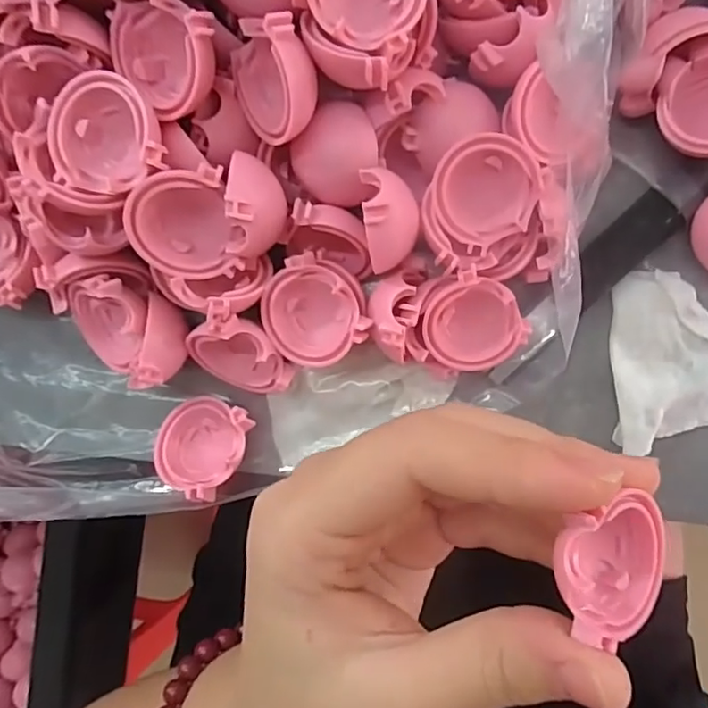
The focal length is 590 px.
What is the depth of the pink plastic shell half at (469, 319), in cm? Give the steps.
Opposite edges: (421, 328), (530, 328)
Physical size ~ 3.3 cm
Apparent size = 530 - 421 = 109 px
Distance from the camera = focal length * physical size / apparent size = 590 * 3.3 / 109 = 17.9 cm
